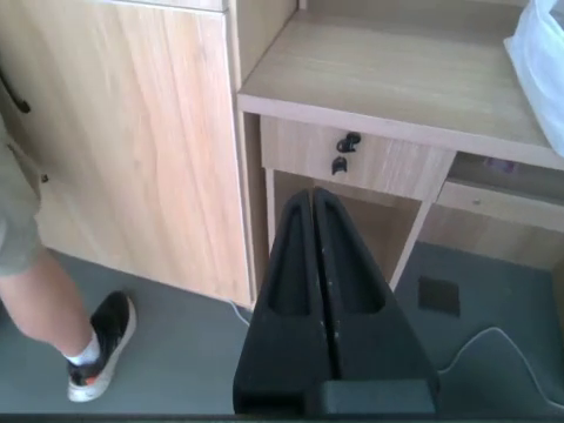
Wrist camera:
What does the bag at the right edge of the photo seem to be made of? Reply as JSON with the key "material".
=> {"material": "plastic"}
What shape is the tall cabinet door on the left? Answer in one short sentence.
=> The cabinet door is a flat rectangle.
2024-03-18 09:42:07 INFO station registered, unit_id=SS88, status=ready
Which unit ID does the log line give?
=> SS88
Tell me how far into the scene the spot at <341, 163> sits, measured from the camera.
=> 60.6 cm
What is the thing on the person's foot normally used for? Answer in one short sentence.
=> It is a shoe, worn to protect the foot while walking.
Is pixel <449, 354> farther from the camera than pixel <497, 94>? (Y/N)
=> Y
